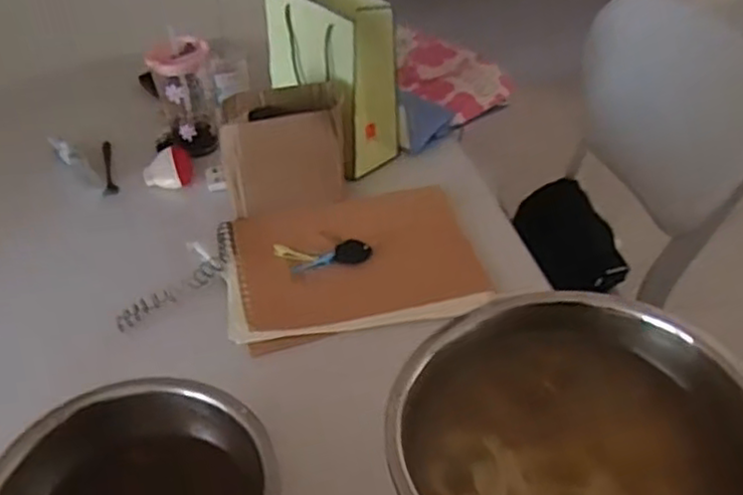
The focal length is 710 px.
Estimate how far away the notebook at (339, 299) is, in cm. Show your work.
Opposite edges: (225, 284), (474, 247)
True size ≈ 30.3 cm
Size in the image = √((474 − 225)² + (284 − 247)²) = 252 px
Distance from the camera = focal length × true size / size in the image = 710 × 30.3 / 252 = 85.4 cm
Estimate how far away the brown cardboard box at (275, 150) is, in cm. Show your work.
Opposite edges: (282, 89), (282, 210)
True size ≈ 15.7 cm
Size in the image = 210 − 89 = 121 px
Distance from the camera = focal length × true size / size in the image = 710 × 15.7 / 121 = 92.1 cm
